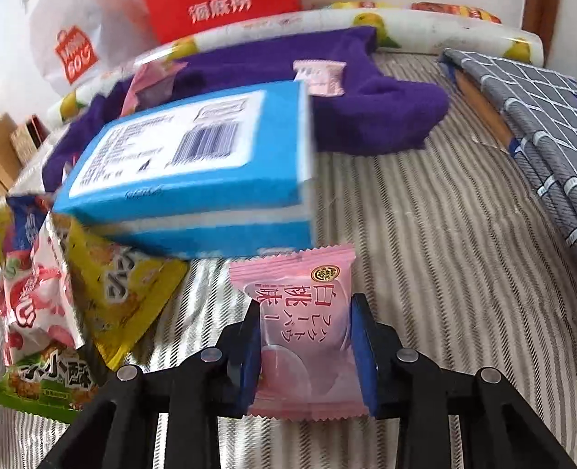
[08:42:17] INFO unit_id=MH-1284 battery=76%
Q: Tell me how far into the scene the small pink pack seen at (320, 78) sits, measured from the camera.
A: approximately 22.4 centimetres
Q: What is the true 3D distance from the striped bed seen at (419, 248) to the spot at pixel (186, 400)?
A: approximately 12.7 centimetres
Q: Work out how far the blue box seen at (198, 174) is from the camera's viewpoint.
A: approximately 11.0 centimetres
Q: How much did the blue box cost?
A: I can't tell the blue box's price from the photo.
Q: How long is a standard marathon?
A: A standard marathon is about 42.2 kilometers long.
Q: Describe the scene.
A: A black gripper is around a small pink packet on a striped cloth surface. Behind it are a blue and white box, purple fabric and several colorful packages. A dark grid-patterned fabric lies along the right side.
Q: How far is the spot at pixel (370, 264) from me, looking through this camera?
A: approximately 13.6 centimetres
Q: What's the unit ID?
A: MH-1284
